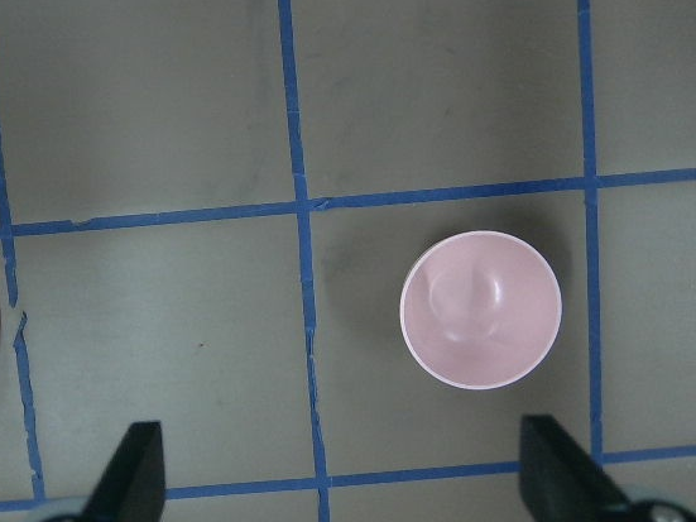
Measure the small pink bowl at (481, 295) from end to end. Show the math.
Actual size: about 11.9 cm
Edge pixels: (401, 310), (561, 310)
Apparent size = 561 - 401 = 160 px
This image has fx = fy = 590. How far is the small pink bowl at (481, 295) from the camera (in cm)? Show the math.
Depth = focal length * actual size / apparent size = 590 * 11.9 / 160 = 43.9 cm
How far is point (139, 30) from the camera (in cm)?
46.9
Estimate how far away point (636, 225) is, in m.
0.485
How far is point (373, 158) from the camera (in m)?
0.480
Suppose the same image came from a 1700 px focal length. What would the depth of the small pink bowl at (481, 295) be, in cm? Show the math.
Depth = focal length * actual size / apparent size = 1700 * 11.9 / 160 = 126.4 cm
